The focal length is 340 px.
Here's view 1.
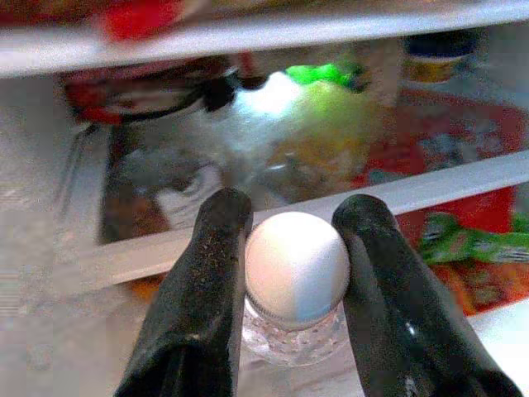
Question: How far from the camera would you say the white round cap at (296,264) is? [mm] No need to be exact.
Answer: approx. 83 millimeters

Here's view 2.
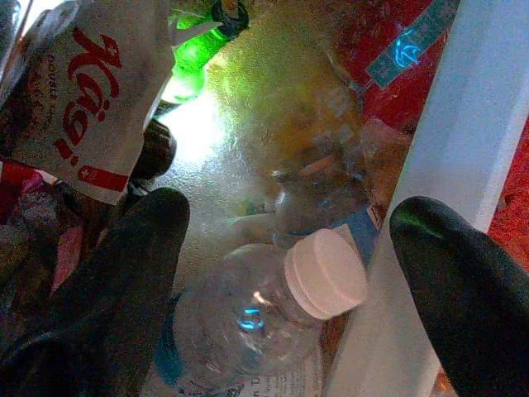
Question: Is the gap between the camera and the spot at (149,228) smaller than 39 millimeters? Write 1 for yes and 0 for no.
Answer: 0

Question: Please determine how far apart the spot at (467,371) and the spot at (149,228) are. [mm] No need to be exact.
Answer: approx. 74 millimeters

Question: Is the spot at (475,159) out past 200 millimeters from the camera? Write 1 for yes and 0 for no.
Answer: 0

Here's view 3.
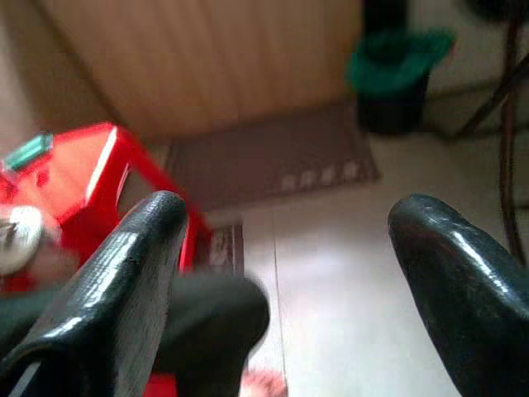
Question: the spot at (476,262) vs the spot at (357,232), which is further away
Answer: the spot at (357,232)

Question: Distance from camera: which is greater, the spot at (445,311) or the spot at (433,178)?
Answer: the spot at (433,178)

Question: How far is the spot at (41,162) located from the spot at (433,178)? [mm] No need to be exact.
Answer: approx. 943 millimeters

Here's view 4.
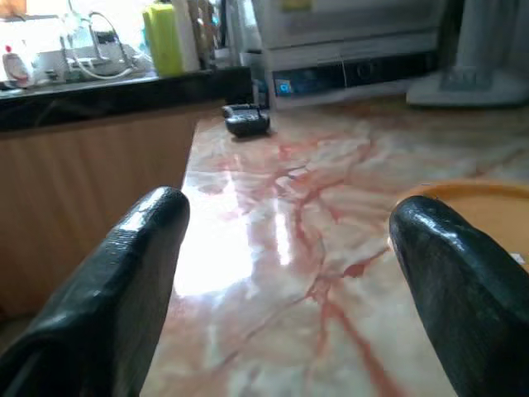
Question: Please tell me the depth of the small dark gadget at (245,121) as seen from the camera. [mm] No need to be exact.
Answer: approx. 633 millimeters

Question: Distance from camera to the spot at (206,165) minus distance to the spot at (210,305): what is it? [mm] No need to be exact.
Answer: approx. 278 millimeters

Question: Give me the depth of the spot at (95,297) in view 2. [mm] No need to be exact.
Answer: approx. 59 millimeters

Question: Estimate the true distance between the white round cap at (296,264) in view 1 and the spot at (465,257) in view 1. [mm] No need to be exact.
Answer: approx. 396 millimeters

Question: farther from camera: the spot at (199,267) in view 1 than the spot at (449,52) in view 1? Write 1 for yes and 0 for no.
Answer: 0

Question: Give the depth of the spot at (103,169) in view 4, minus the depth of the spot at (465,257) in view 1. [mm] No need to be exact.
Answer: 603 millimeters

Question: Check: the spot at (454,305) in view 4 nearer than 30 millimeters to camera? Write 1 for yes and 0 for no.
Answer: 0

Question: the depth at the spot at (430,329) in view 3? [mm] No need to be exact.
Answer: approx. 79 millimeters

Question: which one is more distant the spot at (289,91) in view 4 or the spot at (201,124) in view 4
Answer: the spot at (289,91) in view 4

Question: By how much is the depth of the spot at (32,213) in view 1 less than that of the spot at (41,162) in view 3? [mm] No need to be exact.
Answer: 508 millimeters

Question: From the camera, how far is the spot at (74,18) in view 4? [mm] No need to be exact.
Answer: approx. 1196 millimeters

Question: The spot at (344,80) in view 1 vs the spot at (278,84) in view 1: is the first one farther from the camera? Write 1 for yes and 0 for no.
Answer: 0

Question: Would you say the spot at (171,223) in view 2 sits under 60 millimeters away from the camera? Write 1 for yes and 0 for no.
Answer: 0

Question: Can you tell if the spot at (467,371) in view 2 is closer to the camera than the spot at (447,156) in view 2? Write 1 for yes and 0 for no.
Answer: 1

